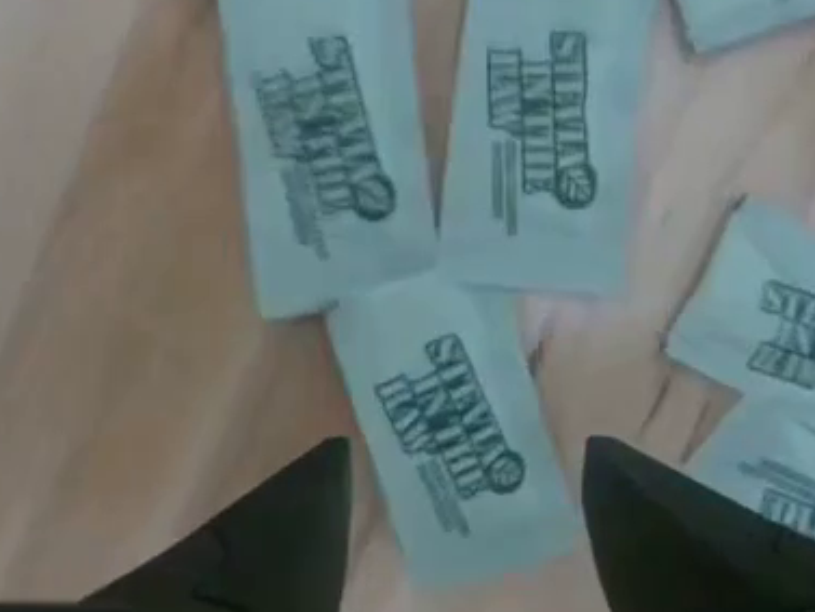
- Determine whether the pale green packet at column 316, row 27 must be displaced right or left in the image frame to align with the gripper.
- Right.
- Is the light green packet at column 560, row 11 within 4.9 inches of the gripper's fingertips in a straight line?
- Yep.
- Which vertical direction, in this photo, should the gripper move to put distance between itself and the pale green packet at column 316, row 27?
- Down.
